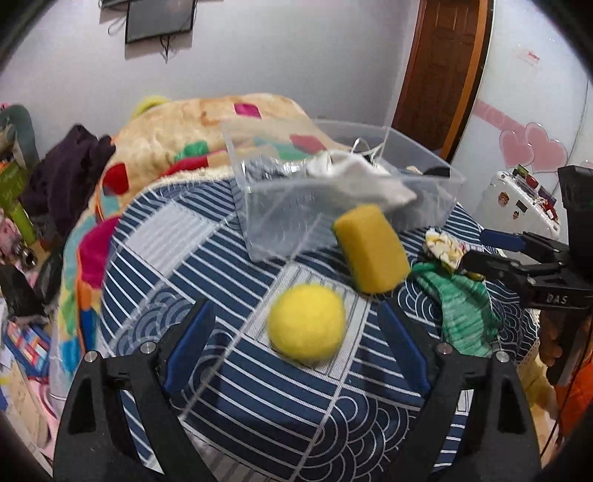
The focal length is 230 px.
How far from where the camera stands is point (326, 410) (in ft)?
0.358

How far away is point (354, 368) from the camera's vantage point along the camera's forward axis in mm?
130

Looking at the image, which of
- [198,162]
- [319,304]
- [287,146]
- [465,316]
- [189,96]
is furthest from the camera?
[189,96]

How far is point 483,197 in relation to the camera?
0.658 meters

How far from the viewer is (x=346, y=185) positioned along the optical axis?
15.4 centimetres

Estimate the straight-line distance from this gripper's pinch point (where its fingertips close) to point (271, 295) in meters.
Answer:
0.038

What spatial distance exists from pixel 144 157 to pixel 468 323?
0.662 m

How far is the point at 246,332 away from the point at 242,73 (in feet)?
5.117

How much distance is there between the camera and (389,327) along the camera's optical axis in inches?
3.68

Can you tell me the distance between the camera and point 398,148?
0.304 m

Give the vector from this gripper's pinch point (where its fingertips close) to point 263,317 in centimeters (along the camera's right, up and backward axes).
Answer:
(-2.3, -1.9, -2.0)

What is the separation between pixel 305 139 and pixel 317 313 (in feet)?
0.811

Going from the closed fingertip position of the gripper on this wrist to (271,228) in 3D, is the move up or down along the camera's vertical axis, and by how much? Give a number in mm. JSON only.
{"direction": "up", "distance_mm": 43}

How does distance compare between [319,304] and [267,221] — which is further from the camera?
[267,221]

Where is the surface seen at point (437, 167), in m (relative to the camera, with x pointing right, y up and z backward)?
(0.150, 0.077, -0.200)

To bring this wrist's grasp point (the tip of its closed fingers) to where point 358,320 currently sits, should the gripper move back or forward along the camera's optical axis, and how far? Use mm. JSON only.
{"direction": "forward", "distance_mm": 27}

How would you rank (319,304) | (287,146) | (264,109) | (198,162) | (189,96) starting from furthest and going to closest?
(189,96) > (264,109) > (198,162) > (287,146) > (319,304)

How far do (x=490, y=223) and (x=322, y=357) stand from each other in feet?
2.993

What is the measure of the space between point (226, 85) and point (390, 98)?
163.3 centimetres

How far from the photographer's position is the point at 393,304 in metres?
0.099

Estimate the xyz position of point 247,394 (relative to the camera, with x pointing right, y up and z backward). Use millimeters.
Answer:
(-30, -92, -111)

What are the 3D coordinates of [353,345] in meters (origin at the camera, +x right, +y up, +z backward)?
(0.039, -0.073, -0.143)

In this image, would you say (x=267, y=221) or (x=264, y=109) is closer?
(x=267, y=221)

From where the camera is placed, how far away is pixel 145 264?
0.161m

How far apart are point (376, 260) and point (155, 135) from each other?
2.124ft

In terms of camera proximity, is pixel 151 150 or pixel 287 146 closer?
pixel 287 146

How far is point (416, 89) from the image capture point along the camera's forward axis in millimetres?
1569
